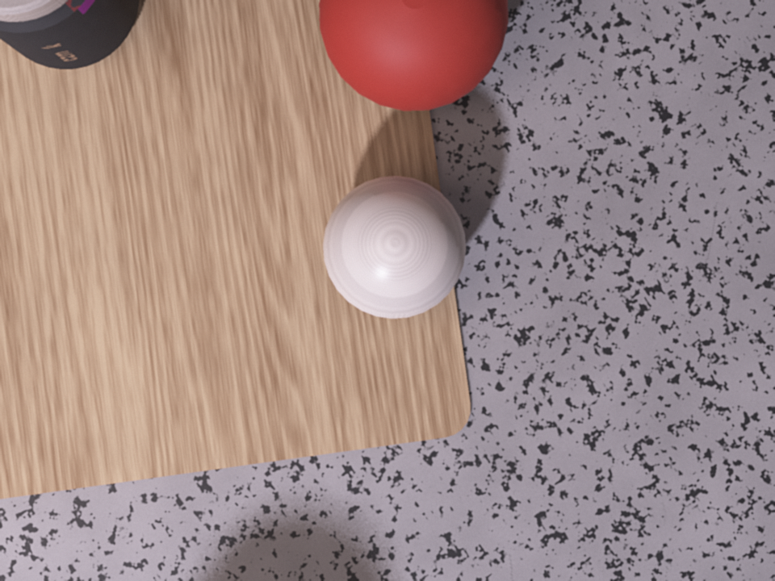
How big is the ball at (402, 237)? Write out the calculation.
Real size ≈ 5.5 cm
Edges: (344, 297), (444, 196)
Size in the image = √((444 − 344)² + (297 − 196)²) = 142 px
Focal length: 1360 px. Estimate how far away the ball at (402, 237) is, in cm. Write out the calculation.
Depth = focal length × real size / size in the image = 1360 × 5.5 / 142 = 52.7 cm
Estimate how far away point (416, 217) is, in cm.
51.5
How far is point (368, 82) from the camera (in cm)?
52.1
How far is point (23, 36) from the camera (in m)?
0.50
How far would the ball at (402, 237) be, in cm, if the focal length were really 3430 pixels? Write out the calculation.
Depth = focal length × real size / size in the image = 3430 × 5.5 / 142 = 132.9 cm
